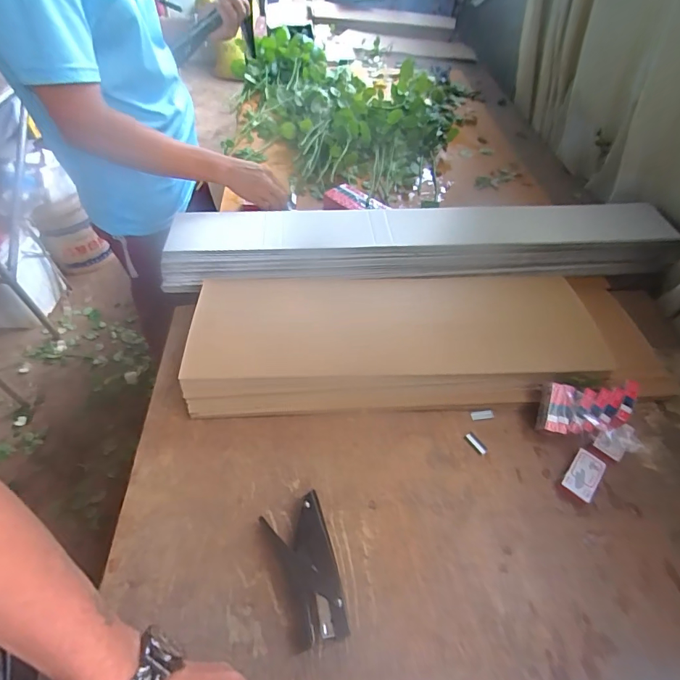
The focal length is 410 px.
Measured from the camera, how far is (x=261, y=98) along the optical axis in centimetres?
126.4

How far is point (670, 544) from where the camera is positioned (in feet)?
1.666

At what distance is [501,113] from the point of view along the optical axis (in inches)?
50.81

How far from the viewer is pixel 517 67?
1.324m

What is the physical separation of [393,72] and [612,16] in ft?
2.318

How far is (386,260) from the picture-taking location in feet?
2.490

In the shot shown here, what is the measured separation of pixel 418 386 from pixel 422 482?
13.5 cm

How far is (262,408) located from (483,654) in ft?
1.272

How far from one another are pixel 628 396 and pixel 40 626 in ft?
2.292

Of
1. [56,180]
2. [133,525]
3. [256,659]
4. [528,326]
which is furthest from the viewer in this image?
[56,180]

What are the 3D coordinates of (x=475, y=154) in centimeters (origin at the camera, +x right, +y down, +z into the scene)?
(38.0, -51.8, 111.7)

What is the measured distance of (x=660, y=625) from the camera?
1.521ft

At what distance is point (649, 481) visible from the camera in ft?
1.832

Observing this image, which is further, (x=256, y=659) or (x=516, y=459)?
(x=516, y=459)

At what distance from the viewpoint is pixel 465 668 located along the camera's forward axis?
0.430m

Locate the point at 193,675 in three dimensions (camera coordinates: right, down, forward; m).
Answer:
(-0.118, 0.271, 0.340)

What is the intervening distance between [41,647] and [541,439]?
1.935 ft

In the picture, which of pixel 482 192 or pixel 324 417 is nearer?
pixel 324 417

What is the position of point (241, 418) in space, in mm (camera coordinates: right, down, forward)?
(-145, 115, 606)

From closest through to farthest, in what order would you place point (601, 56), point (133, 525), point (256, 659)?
point (256, 659) → point (133, 525) → point (601, 56)

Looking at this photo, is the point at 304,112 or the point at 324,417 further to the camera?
the point at 304,112

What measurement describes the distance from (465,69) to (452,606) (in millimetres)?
1711

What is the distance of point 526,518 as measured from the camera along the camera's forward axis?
52.5cm
